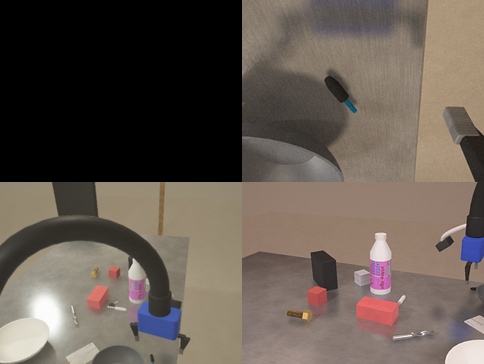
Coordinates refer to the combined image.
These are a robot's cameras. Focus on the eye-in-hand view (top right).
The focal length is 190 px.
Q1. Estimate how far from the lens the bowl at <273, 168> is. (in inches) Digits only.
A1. 8.6

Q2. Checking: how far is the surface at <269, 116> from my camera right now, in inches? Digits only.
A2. 6.7

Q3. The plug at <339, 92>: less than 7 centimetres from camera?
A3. No.

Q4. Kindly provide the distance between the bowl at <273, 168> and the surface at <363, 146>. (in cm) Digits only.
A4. 10.7

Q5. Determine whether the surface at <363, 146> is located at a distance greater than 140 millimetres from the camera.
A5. Yes.

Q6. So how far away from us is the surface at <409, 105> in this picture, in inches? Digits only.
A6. 6.3

